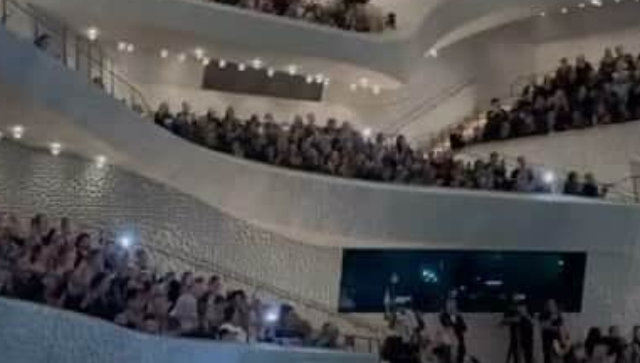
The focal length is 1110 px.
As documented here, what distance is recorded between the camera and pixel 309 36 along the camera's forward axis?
17.6 m

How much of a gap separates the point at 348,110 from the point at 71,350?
13571mm

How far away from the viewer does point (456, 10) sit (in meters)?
19.8

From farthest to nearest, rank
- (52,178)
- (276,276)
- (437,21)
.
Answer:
(437,21) → (276,276) → (52,178)

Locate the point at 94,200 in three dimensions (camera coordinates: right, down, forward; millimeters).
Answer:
(-2836, 244, 13911)

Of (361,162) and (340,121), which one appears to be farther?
(340,121)

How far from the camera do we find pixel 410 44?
62.1ft

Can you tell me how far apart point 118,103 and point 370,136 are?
22.4 ft

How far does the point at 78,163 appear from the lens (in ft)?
45.2

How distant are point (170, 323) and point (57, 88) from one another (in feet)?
10.8

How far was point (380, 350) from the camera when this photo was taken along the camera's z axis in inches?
544

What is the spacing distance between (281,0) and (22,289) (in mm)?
10872

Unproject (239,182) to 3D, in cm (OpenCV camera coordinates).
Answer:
(-111, 1, 1521)

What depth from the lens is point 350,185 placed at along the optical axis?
52.2 ft

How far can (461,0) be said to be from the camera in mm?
19765

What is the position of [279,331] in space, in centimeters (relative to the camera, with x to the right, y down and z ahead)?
(-45, 167, 1237)

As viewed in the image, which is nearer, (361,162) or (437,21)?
(361,162)

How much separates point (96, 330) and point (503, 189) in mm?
9982

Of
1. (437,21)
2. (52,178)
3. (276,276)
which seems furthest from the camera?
(437,21)

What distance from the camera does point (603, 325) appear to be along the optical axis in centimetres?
1749

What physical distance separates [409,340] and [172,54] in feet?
20.4

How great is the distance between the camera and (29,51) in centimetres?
1088

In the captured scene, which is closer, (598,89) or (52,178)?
(52,178)
